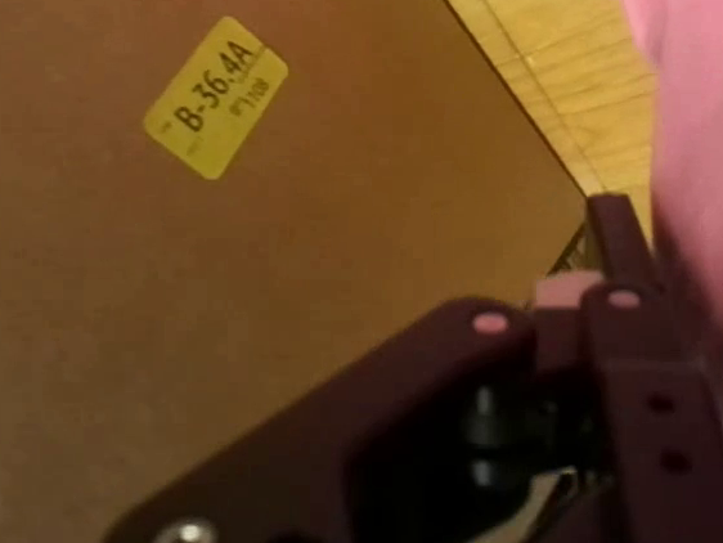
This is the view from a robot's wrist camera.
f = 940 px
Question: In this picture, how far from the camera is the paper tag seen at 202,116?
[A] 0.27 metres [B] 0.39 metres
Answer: [A] 0.27 metres

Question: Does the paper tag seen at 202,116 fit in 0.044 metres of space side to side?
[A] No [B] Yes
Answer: [B] Yes

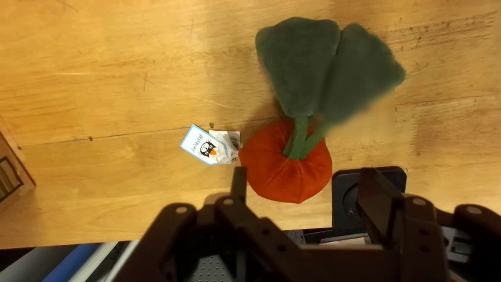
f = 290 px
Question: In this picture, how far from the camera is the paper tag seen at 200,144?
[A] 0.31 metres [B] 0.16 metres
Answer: [A] 0.31 metres

